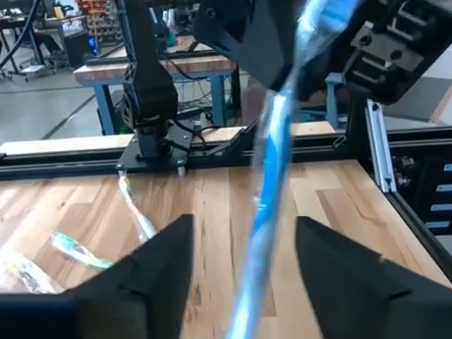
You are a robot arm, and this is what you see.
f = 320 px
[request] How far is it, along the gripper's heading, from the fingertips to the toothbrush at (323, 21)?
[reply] 4.3 cm.
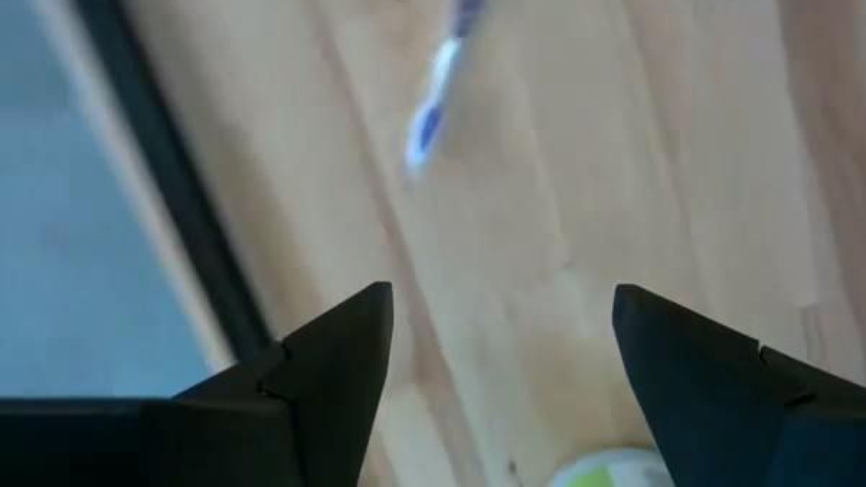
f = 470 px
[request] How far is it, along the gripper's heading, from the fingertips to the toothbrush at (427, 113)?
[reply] 15.5 cm.
